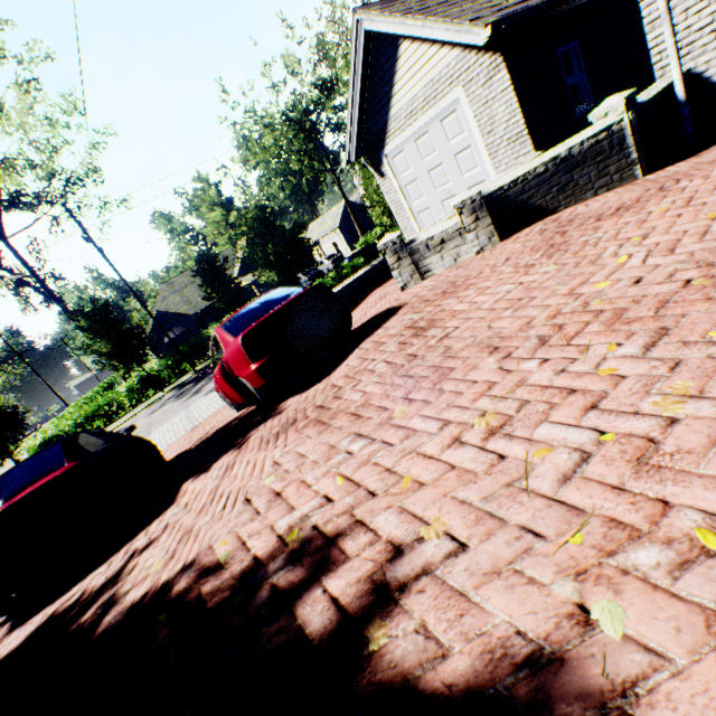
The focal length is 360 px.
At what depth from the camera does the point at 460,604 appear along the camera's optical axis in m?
1.42

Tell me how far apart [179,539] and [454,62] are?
10575 mm

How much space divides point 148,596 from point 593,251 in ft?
16.1

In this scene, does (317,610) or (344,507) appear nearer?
(317,610)

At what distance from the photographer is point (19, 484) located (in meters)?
4.62

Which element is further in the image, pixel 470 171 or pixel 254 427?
pixel 470 171

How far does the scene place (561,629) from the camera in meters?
1.19

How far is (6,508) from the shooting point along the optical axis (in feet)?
13.5

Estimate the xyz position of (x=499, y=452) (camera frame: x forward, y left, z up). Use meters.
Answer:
(1.99, -0.79, -0.53)

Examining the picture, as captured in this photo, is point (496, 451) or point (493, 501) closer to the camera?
point (493, 501)

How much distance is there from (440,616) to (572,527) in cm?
64

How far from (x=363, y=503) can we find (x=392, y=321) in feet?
10.8

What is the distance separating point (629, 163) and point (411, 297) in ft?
11.7

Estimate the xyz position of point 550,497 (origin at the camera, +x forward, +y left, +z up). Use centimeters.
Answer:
(161, -87, -63)

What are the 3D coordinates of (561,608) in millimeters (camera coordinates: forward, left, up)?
(1241, -704, -867)

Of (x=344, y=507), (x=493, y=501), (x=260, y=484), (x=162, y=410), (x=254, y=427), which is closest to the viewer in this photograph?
(x=493, y=501)

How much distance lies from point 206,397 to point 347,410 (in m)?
13.9

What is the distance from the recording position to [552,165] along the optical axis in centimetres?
520

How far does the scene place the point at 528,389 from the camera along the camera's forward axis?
2.30m

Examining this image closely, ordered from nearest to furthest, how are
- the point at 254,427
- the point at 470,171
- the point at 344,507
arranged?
the point at 344,507 → the point at 254,427 → the point at 470,171

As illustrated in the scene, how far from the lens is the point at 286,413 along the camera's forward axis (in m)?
4.56

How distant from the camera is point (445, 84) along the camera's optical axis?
343 inches

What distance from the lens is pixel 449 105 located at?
29.5 feet
